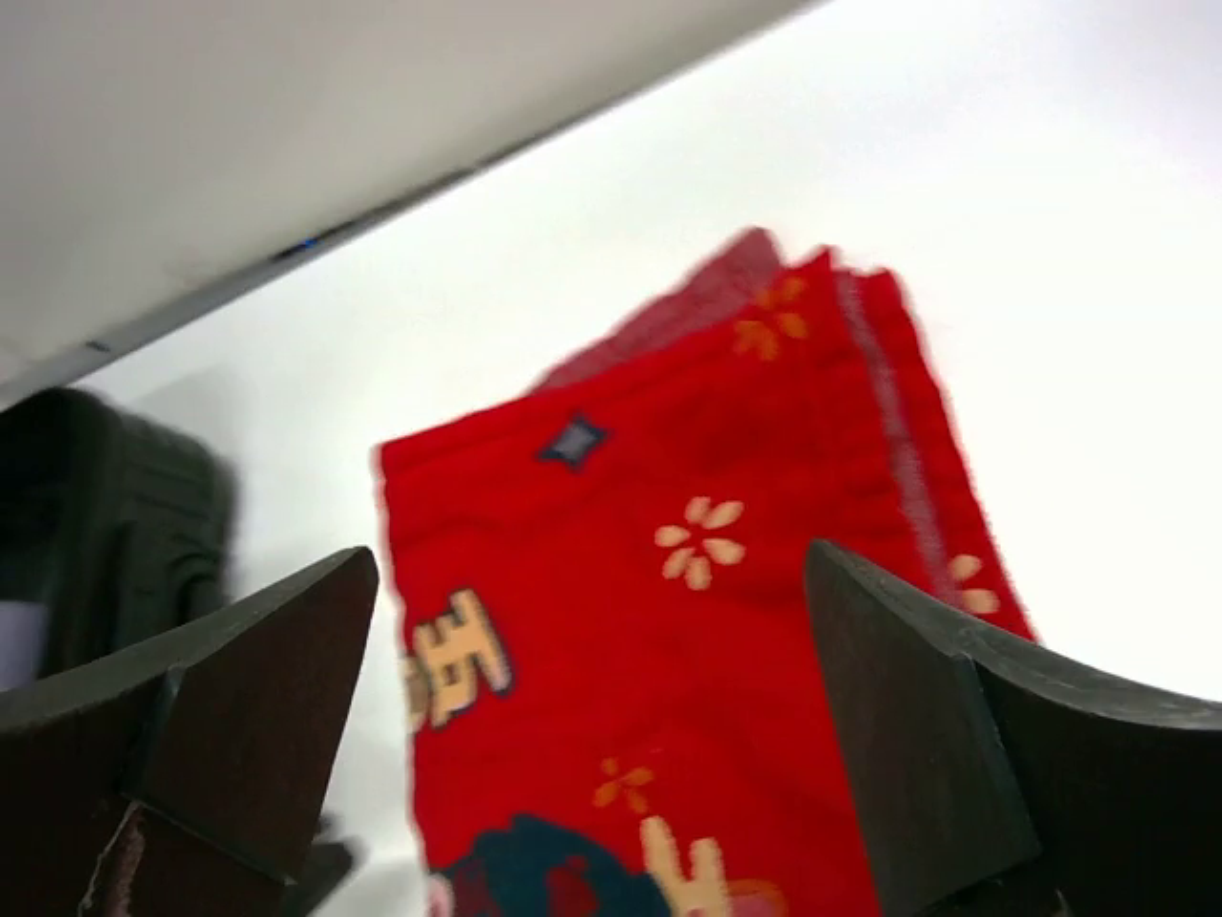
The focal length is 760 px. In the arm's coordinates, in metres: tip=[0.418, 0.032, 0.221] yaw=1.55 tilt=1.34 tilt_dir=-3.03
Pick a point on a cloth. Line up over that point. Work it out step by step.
Cloth: pixel (688, 633)
Going straight down, the gripper lands at: (843, 683)
Error right in the image ~ -0.052 m
Error up in the image ~ 0.021 m
Image right, in the arm's axes = (cos(yaw), sin(yaw)) = (cos(1.55), sin(1.55)) = (0.021, 1.000)
Image up, in the arm's axes = (-sin(yaw), cos(yaw)) = (-1.000, 0.021)
Move = error right * image right + error up * image up = -0.052 * (0.021, 1.000) + 0.021 * (-1.000, 0.021) = (-0.022, -0.052) m
New position = tip + move = (0.418, 0.032) + (-0.022, -0.052) = (0.396, -0.020) m
Distance to move = sqrt((-0.022)**2 + (-0.052)**2) = 0.056 m
Already lined up (within 0.02 m)? 0.056 >= 0.02, so no
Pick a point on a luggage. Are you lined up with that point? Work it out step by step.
Luggage: pixel (96, 497)
Going straight down, the gripper lands at: (843, 683)
Error right in the image ~ -0.379 m
Error up in the image ~ 0.119 m
Image right, in the arm's axes = (cos(yaw), sin(yaw)) = (cos(1.55), sin(1.55)) = (0.021, 1.000)
Image up, in the arm's axes = (-sin(yaw), cos(yaw)) = (-1.000, 0.021)
Move = error right * image right + error up * image up = -0.379 * (0.021, 1.000) + 0.119 * (-1.000, 0.021) = (-0.127, -0.377) m
New position = tip + move = (0.418, 0.032) + (-0.127, -0.377) = (0.291, -0.345) m
Distance to move = sqrt((-0.127)**2 + (-0.377)**2) = 0.398 m
Lined up (within 0.02 m)? 0.398 >= 0.02, so no
